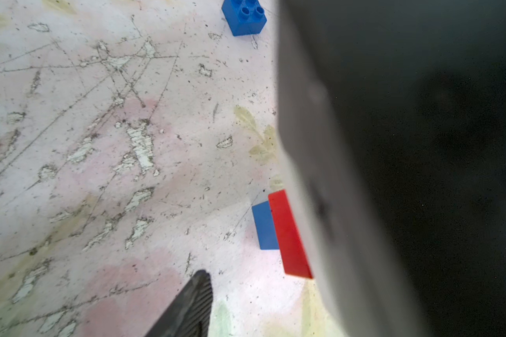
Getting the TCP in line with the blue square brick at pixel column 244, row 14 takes 37 mm left and 71 mm up.
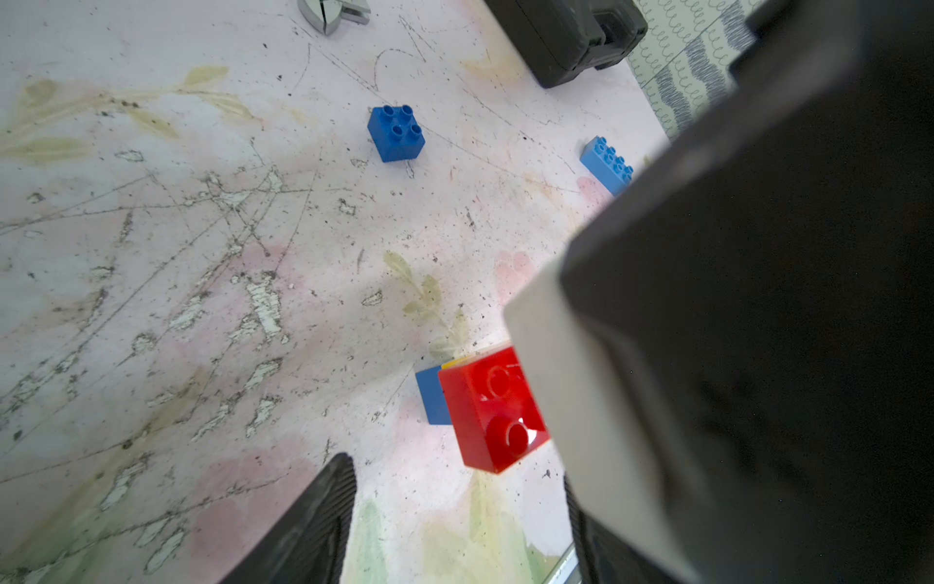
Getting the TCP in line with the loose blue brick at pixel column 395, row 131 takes 48 mm left and 73 mm up.
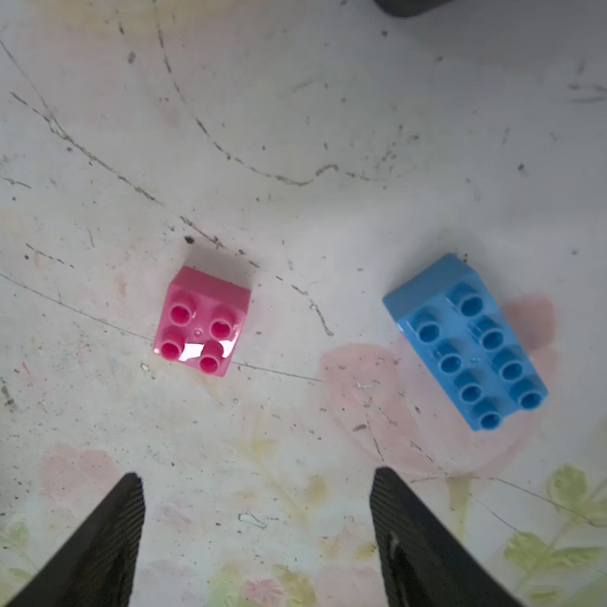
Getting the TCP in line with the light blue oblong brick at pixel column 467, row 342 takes 80 mm right and 16 mm up.
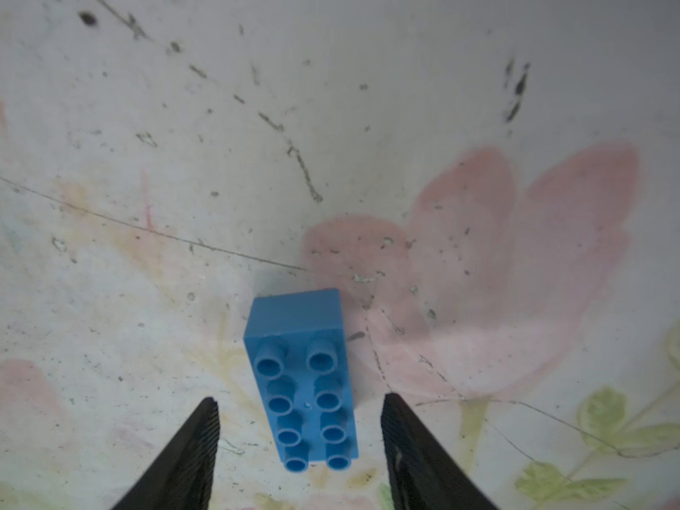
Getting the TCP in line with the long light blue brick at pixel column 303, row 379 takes 1 mm right and 10 mm up.
